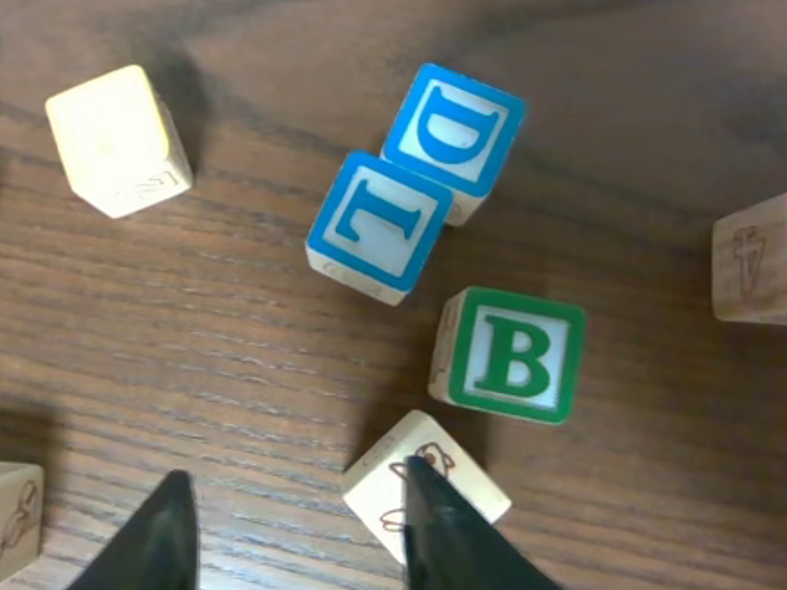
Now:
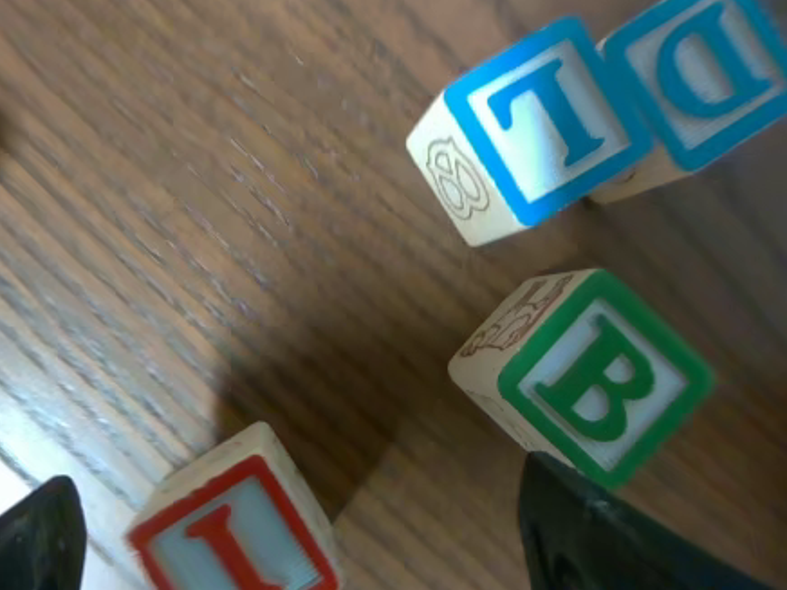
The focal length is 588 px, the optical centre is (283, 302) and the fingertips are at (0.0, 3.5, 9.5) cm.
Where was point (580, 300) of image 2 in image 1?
[468, 315]
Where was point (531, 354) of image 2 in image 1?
[460, 367]
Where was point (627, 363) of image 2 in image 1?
[522, 335]
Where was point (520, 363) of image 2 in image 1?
[457, 375]
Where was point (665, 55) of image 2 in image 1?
[423, 137]
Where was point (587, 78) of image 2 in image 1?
[386, 179]
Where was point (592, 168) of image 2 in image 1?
[424, 231]
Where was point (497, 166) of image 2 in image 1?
[367, 268]
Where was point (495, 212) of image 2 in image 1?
[386, 290]
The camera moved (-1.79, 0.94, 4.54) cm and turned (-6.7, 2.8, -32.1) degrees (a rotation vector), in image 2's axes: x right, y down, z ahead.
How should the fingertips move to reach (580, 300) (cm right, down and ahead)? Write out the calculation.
In image 1: (468, 315)
Lens distortion: small
With the camera's turn undone = (468, 315) rotated by (6.7, -2.8, 32.1) degrees = (422, 337)
Shift in x = 422 − 580 = -158 px
Pixels from centre = 422 − 283 = 139 px
Depth = (focal length × move right − pixels from centre × move ahead) ÷ shift = (588 × (-1.79) − 139 × 4.54) ÷ (-158) = (-1052.52 − 631.06) ÷ (-158) = -1683.58 ÷ (-158) = 10.7 cm
Right of the camera = (x − centre x) × depth ÷ focal length = (580 − 283) × 10.7 ÷ 588 = 5.4 cm
Down from the camera = (y − centre y) × depth ÷ focal length = (300 − 302) × 10.7 ÷ 588 = 0.0 cm
From the fingertips = (right, down, depth) − fingertips = (5.4, 0.0, 10.7) − (0.0, 3.5, 9.5) = (5.4, -3.5, 1.2) cm
Is that point where the fingertips would close? no
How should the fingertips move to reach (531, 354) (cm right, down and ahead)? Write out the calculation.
In image 1: (460, 367)
Lens distortion: small
With the camera's turn undone = (460, 367) rotated by (6.7, -2.8, 32.1) degrees = (387, 375)
Shift in x = 387 − 531 = -144 px
Pixels from centre = 387 − 283 = 104 px
Depth = (focal length × move right − pixels from centre × move ahead) ÷ shift = (588 × (-1.79) − 104 × 4.54) ÷ (-144) = (-1052.52 − 472.16) ÷ (-144) = -1524.68 ÷ (-144) = 10.6 cm
Right of the camera = (x − centre x) × depth ÷ focal length = (531 − 283) × 10.6 ÷ 588 = 4.5 cm
Down from the camera = (y − centre y) × depth ÷ focal length = (354 − 302) × 10.6 ÷ 588 = 0.9 cm
From the fingertips = (right, down, depth) − fingertips = (4.5, 0.9, 10.6) − (0.0, 3.5, 9.5) = (4.5, -2.6, 1.1) cm
Is that point where the fingertips would close? no
